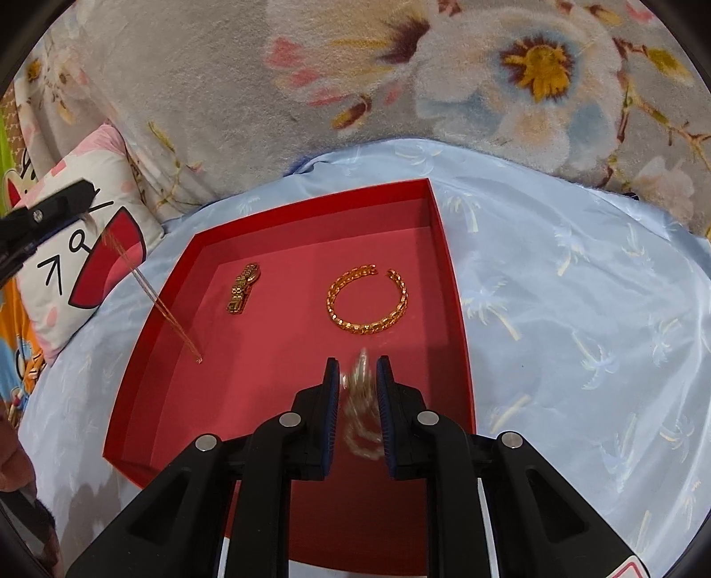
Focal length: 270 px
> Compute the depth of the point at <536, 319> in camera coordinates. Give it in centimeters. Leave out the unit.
16.9
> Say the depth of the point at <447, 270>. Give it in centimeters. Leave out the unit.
15.1
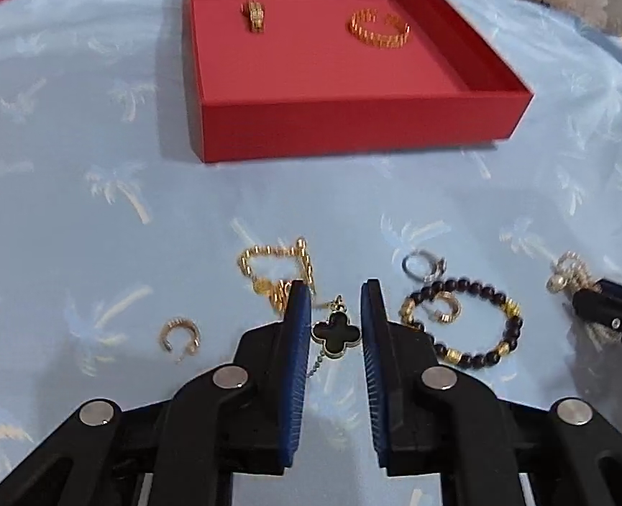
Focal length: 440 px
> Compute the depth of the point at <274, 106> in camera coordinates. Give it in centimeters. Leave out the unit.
23.8
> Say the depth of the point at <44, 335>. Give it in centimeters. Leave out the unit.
17.7
